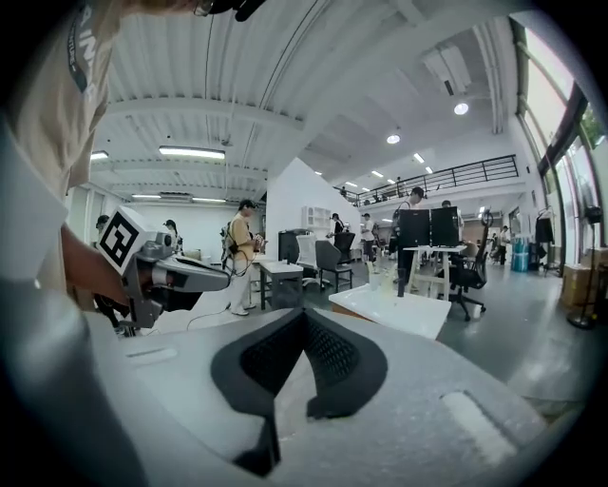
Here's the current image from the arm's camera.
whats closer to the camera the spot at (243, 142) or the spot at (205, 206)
the spot at (243, 142)
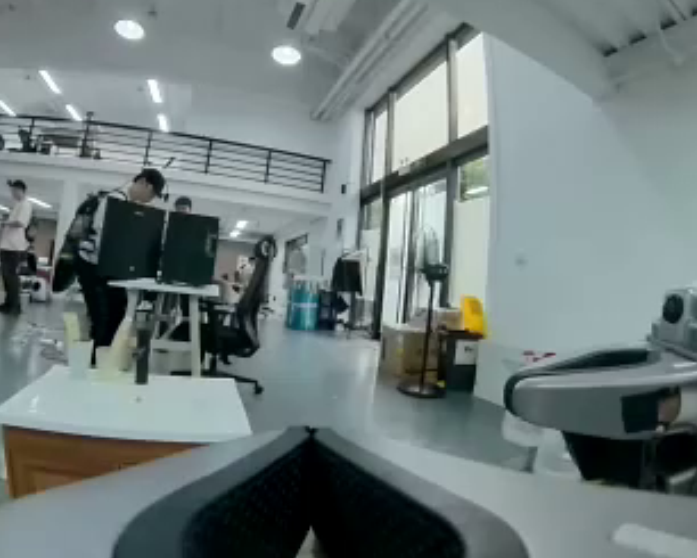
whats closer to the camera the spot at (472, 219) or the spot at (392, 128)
the spot at (472, 219)
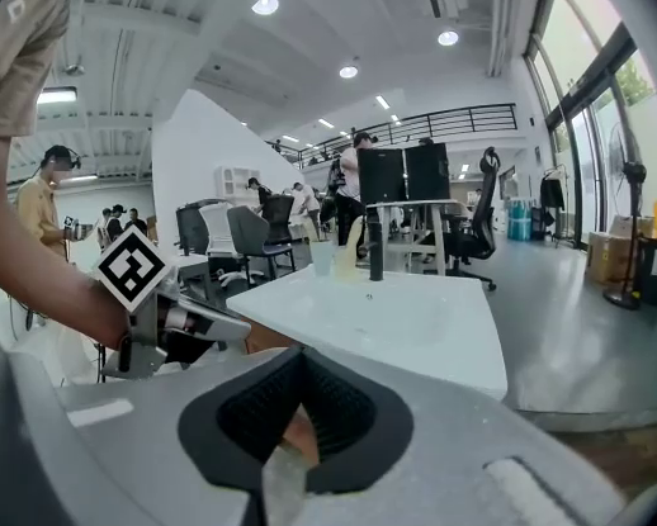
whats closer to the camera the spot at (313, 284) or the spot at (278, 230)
the spot at (313, 284)
